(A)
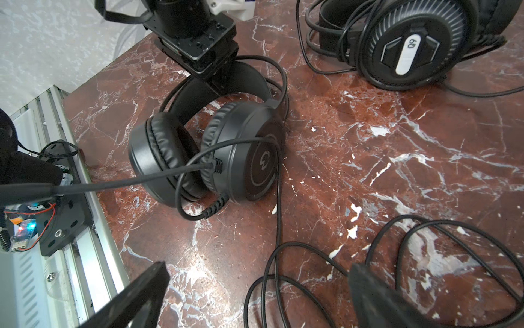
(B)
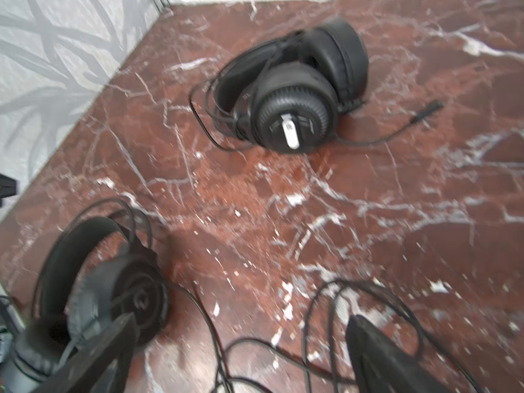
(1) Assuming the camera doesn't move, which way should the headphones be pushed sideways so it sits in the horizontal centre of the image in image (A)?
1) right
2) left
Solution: 1
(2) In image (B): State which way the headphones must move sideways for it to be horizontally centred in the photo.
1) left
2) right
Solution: 2
